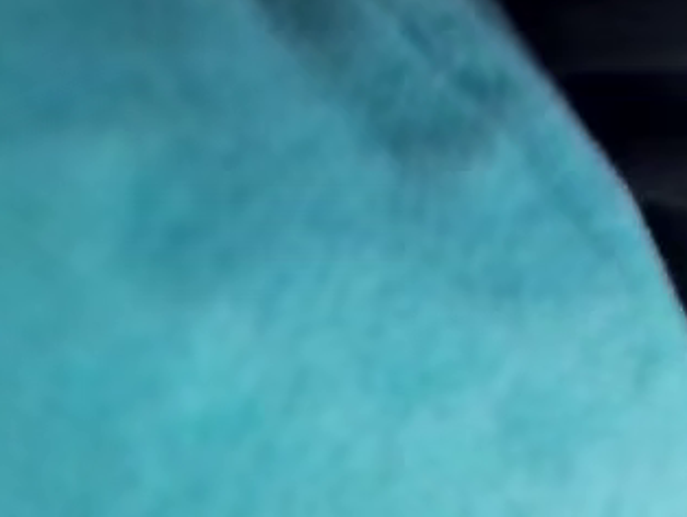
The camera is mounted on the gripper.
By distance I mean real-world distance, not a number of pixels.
**What's the spatial distance between the point at (36,373) and the point at (292,220)? Reply in plain English.**
Between the point at (36,373) and the point at (292,220), the distance is 0.024 m.

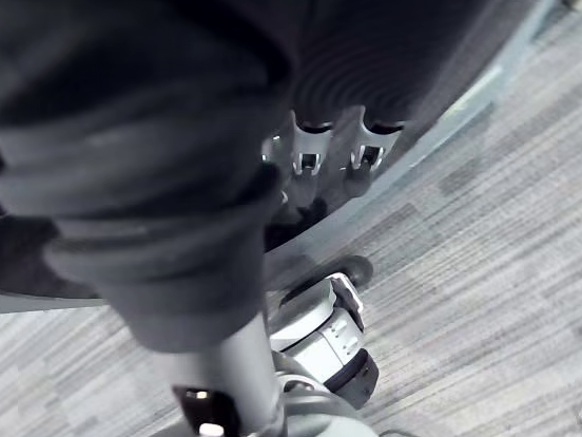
**What's the spatial distance between the point at (369,154) and the point at (408,83)? Reply in plain English.**
Between the point at (369,154) and the point at (408,83), the distance is 0.078 m.

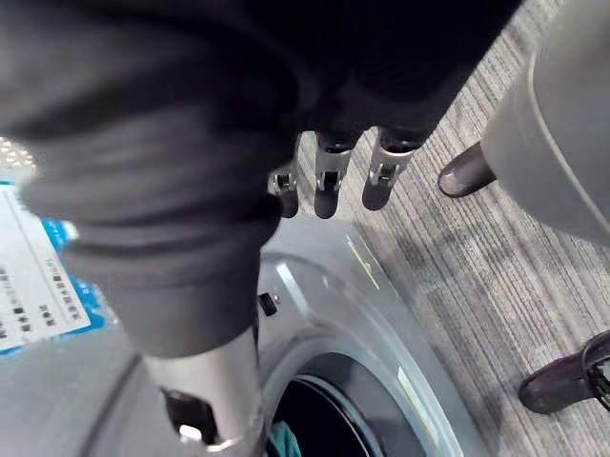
**What's the spatial distance between the point at (525,231) and the point at (463,34)? Reply in plain English.**
Between the point at (525,231) and the point at (463,34), the distance is 0.553 m.

